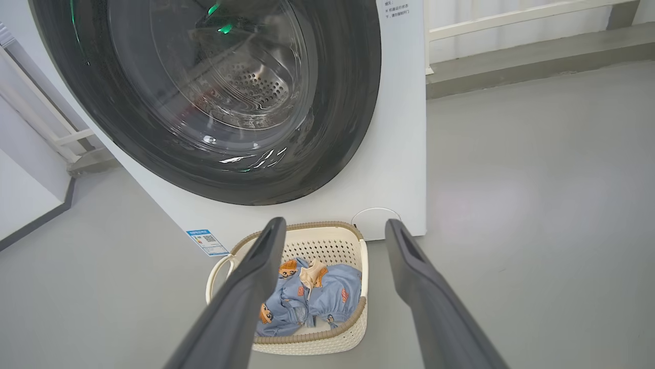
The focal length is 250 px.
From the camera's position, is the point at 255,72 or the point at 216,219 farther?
the point at 216,219

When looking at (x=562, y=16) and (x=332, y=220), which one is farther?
(x=562, y=16)

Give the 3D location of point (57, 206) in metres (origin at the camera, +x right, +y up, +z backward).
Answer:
(-1.331, -0.119, -1.197)

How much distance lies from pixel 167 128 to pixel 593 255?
2.584 feet

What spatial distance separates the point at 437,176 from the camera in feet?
2.359

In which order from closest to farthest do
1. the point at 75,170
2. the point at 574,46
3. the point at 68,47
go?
the point at 68,47
the point at 574,46
the point at 75,170

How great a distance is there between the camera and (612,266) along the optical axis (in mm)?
421

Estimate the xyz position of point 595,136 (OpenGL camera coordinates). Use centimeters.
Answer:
(73.4, 12.8, -66.9)

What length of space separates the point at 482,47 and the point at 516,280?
1.152 meters

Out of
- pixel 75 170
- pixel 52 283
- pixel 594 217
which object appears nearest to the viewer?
pixel 594 217

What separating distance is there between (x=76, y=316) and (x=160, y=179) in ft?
1.764

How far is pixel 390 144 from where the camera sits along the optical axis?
0.415m

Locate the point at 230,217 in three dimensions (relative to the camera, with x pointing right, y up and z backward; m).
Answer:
(-0.215, -0.077, -0.561)

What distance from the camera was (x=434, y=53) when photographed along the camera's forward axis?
121.5 centimetres

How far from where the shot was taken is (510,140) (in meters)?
0.753

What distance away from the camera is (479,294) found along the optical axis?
45.0cm

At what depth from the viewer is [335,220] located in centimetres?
54.2

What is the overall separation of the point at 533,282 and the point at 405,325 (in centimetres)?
24.0

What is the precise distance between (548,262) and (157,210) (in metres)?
1.192

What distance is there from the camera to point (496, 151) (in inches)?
28.89

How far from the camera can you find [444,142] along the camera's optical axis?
2.714 ft

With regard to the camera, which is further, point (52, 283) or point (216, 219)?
point (52, 283)

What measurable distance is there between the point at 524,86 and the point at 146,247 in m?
1.488
